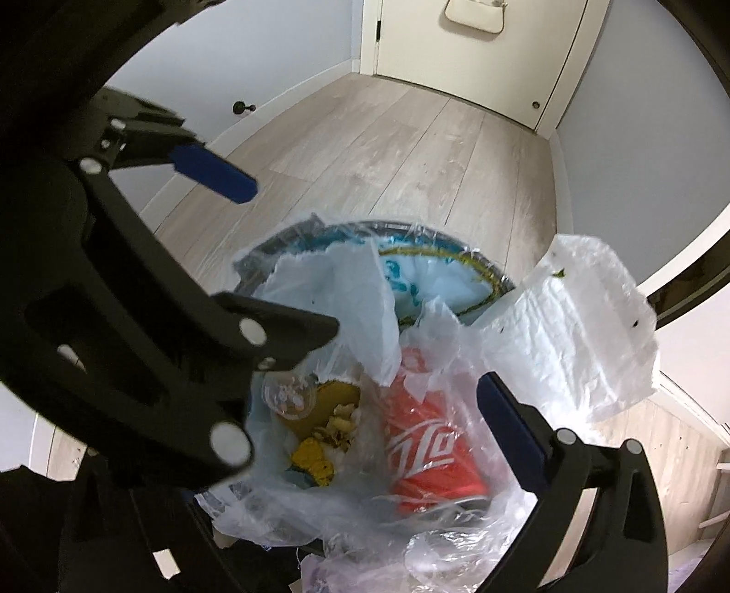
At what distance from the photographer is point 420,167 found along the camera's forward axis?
742 mm

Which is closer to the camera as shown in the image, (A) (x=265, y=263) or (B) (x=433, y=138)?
(A) (x=265, y=263)

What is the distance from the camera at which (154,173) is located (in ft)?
1.693

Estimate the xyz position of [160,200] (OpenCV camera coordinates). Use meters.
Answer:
(-0.542, -0.260, 0.574)

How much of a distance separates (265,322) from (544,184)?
104.5 centimetres

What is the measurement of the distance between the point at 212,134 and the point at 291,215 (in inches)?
15.20

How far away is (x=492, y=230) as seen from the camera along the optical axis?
659 millimetres

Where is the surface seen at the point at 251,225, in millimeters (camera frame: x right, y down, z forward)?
(-270, -170, 619)

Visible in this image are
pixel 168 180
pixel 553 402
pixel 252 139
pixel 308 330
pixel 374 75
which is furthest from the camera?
pixel 374 75

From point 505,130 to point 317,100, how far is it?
0.776 m

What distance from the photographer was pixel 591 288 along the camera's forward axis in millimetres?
136

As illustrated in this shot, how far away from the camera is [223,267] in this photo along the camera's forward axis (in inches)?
22.31

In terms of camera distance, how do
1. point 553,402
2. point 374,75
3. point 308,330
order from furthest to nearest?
point 374,75, point 553,402, point 308,330

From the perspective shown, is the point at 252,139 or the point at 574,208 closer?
the point at 574,208

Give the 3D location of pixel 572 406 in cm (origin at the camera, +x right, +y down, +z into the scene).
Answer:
(12.5, 6.5, 12.6)

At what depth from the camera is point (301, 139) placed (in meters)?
0.774

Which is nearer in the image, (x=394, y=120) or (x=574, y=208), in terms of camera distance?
(x=574, y=208)

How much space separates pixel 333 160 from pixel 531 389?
0.761m

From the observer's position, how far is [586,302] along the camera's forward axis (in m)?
0.139

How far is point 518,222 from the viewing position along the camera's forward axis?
2.245 feet

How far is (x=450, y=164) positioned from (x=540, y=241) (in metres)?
0.351

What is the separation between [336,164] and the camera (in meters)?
0.724

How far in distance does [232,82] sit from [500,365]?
3.009 feet
